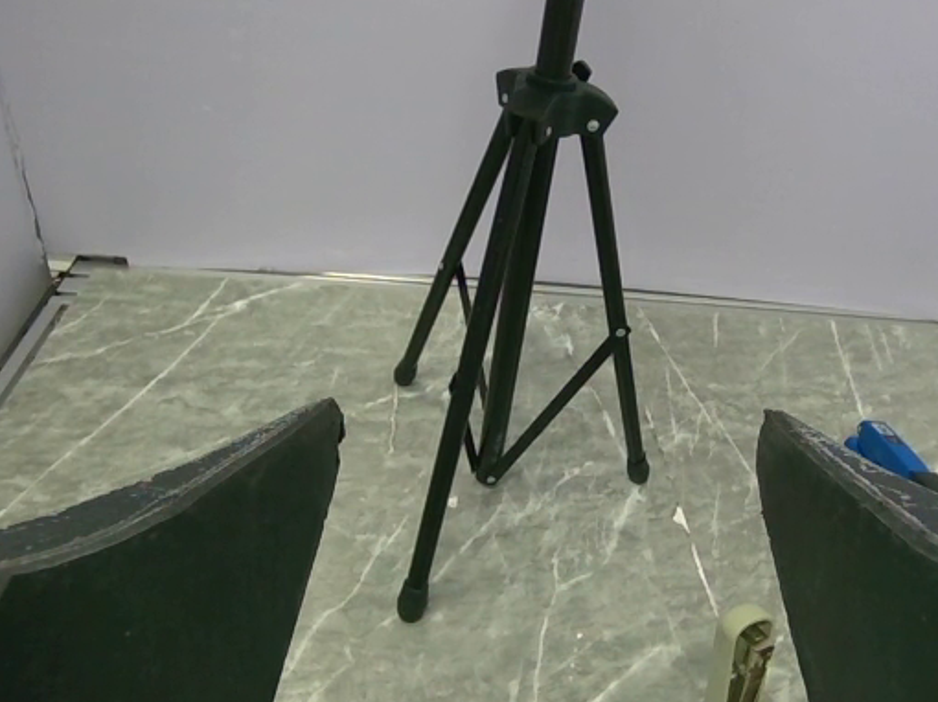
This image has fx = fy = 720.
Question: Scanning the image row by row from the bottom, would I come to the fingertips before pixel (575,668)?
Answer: Nope

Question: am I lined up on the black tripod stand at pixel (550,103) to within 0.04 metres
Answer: Nope

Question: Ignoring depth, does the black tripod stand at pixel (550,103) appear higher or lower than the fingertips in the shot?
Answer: Higher

